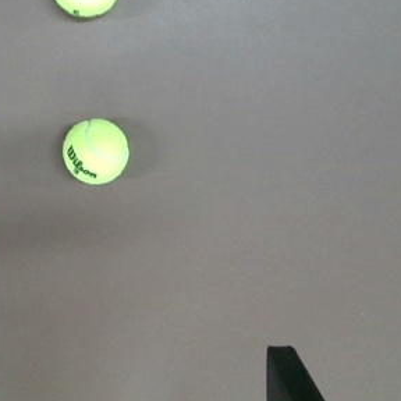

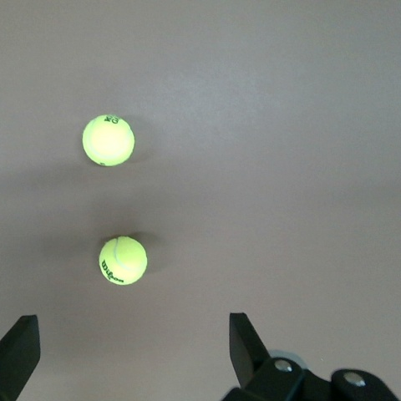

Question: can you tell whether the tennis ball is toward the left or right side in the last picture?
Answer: Left

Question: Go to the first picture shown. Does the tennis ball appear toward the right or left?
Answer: Left

